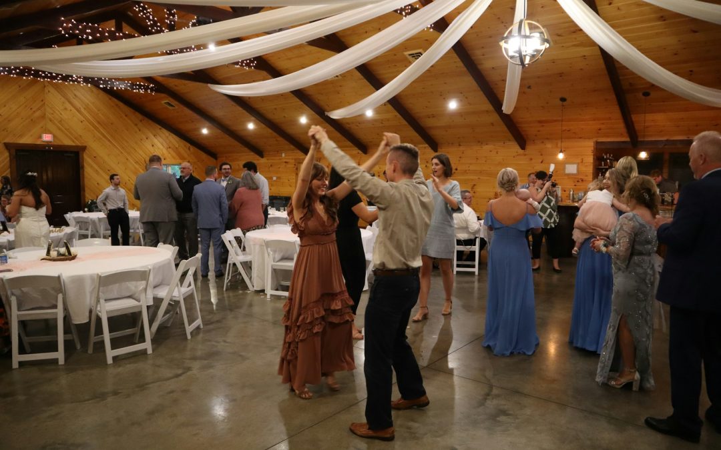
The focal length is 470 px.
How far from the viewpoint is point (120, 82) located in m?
12.6

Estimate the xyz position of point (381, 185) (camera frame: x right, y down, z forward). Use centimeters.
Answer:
(11, -20, 237)

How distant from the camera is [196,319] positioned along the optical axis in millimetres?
4918

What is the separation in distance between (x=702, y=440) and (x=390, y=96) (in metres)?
4.33

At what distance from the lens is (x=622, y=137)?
10.3m

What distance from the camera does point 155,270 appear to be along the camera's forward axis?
4.41 m

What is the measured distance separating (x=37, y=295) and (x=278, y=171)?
41.8 feet

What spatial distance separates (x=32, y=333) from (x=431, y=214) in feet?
13.9

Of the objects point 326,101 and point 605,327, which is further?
point 326,101

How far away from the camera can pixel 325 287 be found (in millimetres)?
3197

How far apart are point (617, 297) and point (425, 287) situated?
203 centimetres

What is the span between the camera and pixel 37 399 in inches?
125

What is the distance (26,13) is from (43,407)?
718 centimetres

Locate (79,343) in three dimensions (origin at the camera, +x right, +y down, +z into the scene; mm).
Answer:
(-2484, 1052, 4191)

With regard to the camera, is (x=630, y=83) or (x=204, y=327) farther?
(x=630, y=83)

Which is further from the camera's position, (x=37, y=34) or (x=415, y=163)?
(x=37, y=34)

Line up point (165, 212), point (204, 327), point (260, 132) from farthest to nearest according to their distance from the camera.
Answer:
point (260, 132) → point (165, 212) → point (204, 327)

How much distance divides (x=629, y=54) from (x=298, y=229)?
12.2 ft

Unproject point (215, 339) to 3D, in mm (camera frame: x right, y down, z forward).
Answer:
(-1352, 1074, 4430)

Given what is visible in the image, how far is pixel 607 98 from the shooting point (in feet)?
31.0

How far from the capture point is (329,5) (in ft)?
12.1

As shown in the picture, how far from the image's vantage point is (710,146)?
8.38ft

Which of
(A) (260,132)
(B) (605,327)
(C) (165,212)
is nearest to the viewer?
(B) (605,327)
